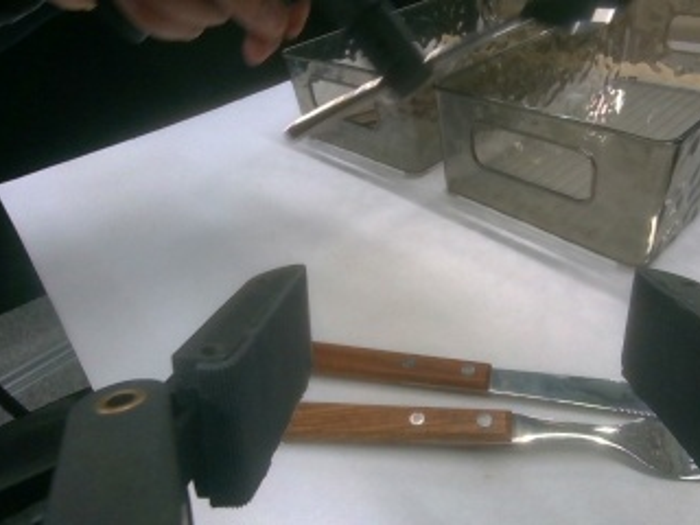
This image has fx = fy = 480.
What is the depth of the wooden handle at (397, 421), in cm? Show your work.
Real size ≈ 1.3 cm
Opposite edges: (397, 443), (398, 408)
Apparent size = √((398 - 397)² + (443 - 408)²) = 35 px
Depth = focal length · real size / apparent size = 480 · 1.3 / 35 = 17.8 cm
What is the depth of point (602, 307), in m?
0.242
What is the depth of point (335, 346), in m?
0.228
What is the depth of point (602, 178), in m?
0.240
